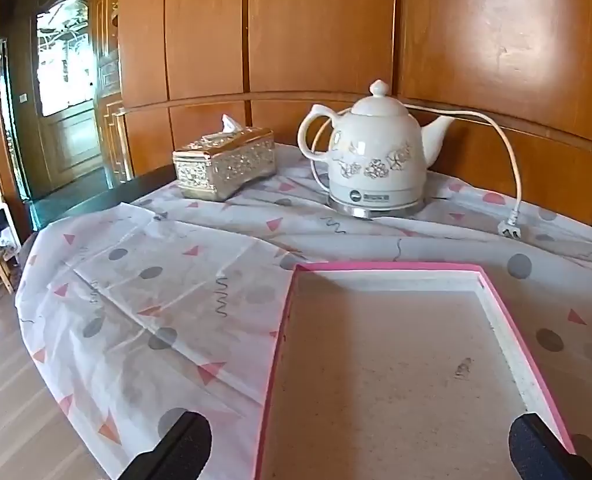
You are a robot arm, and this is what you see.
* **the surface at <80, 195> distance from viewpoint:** 301.7 centimetres
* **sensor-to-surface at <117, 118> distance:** 135.2 centimetres
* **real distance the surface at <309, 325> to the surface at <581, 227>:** 44.5 centimetres
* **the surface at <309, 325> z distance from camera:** 31.0 centimetres
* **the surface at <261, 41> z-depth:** 73.1 centimetres
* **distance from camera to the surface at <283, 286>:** 37.6 centimetres
